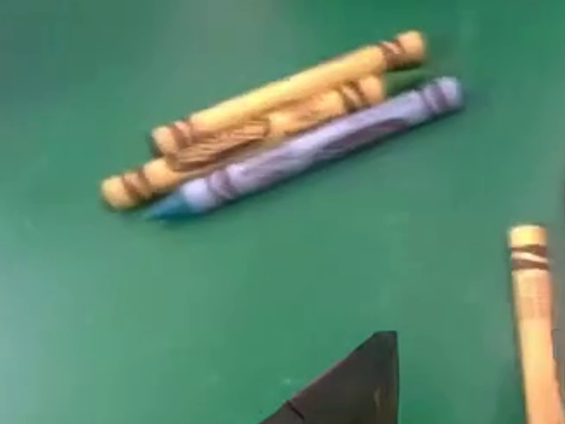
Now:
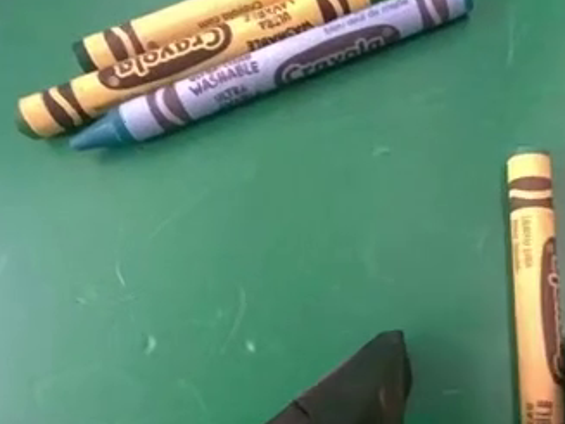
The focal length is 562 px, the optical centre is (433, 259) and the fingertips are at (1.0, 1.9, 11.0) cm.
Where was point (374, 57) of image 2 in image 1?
[388, 143]
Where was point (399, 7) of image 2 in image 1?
[407, 102]
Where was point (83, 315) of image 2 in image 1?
[152, 357]
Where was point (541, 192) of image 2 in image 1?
[541, 258]
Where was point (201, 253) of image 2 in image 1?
[249, 305]
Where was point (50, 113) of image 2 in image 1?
[127, 191]
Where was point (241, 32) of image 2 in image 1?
[279, 123]
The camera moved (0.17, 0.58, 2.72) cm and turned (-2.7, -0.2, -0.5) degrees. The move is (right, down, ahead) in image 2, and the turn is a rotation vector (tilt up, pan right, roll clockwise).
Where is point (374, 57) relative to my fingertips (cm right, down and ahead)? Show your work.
Same point in image 1: (388, 143)
Lens distortion: small
Corrected for the turn = (388, 143) rotated by (2.7, 0.2, 0.5) degrees = (391, 115)
Parallax in y = 115 - 57 = 58 px
Pixels from centre = 115 - 259 = -144 px
Depth = (focal length * move down - pixels from centre * move ahead) / parallax = (562 * 0.58 - (-144) * 2.72) / 58 = (325.96 - (-391.68)) / 58 = 717.64 / 58 = 12.4 cm
Right of the camera = (x - centre x) * depth / focal length = (374 - 433) * 12.4 / 562 = -1.3 cm
Down from the camera = (y - centre y) * depth / focal length = (57 - 259) * 12.4 / 562 = -4.5 cm
From the fingertips = (right, down, depth) - fingertips = (-1.3, -4.5, 12.4) - (1.0, 1.9, 11.0) = (-2.3, -6.4, 1.4) cm
Is that point where the fingertips would close? no
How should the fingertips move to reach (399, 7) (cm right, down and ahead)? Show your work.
Same point in image 1: (407, 102)
Lens distortion: small
Corrected for the turn = (407, 102) rotated by (2.7, 0.2, 0.5) degrees = (410, 73)
Parallax in y = 73 - 7 = 66 px
Pixels from centre = 73 - 259 = -186 px
Depth = (focal length * move down - pixels from centre * move ahead) / parallax = (562 * 0.58 - (-186) * 2.72) / 66 = (325.96 - (-505.92)) / 66 = 831.88 / 66 = 12.6 cm
Right of the camera = (x - centre x) * depth / focal length = (399 - 433) * 12.6 / 562 = -0.8 cm
Down from the camera = (y - centre y) * depth / focal length = (7 - 259) * 12.6 / 562 = -5.6 cm
From the fingertips = (right, down, depth) - fingertips = (-0.8, -5.6, 12.6) - (1.0, 1.9, 11.0) = (-1.8, -7.5, 1.6) cm
Is that point where the fingertips would close? no
